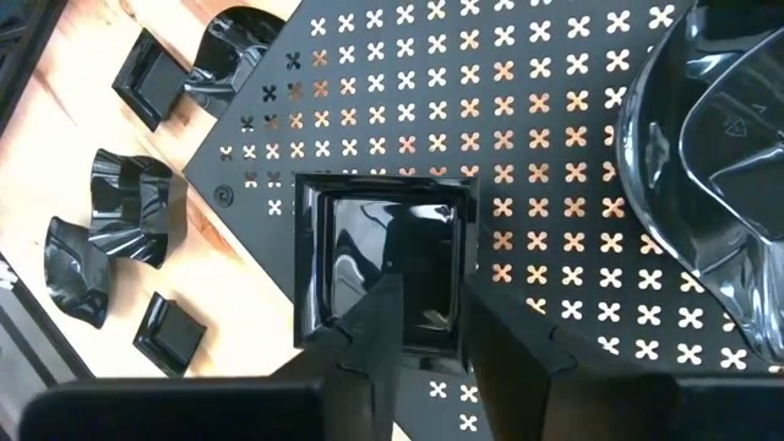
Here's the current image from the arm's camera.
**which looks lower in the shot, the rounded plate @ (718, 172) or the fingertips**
The fingertips.

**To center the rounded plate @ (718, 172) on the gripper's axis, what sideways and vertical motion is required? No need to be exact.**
78 millimeters to the right; 30 millimeters up.

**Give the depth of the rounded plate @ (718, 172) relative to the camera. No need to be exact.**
110 millimeters.

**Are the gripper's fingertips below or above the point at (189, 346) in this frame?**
Above.

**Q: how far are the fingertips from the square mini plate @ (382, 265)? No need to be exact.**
40 millimeters.

